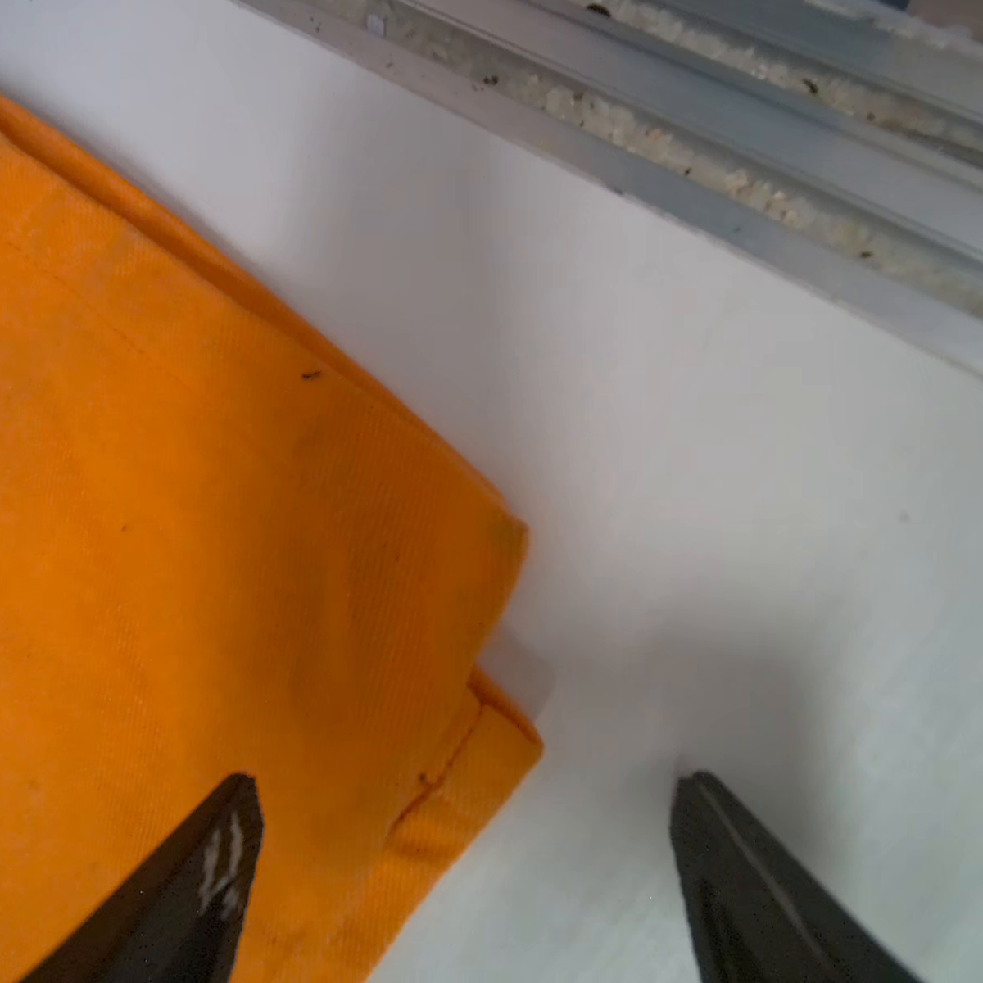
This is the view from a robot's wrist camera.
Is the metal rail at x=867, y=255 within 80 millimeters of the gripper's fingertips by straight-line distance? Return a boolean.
false
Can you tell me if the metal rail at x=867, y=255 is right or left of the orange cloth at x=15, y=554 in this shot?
right
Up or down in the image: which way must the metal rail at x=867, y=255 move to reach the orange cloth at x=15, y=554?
down
